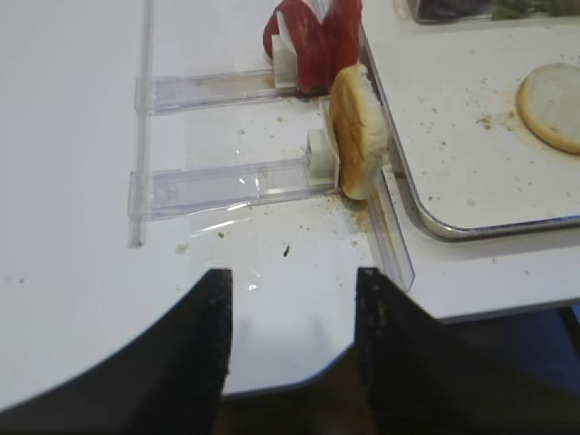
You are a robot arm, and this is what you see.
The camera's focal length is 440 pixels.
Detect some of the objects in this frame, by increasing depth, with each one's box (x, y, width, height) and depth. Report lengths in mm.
bread bun: [330, 64, 58, 136]; 264 mm
white tray: [371, 14, 209, 224]; 338 mm
clear plastic container: [128, 0, 286, 289]; 358 mm
round flat bread: [517, 63, 63, 91]; 371 mm

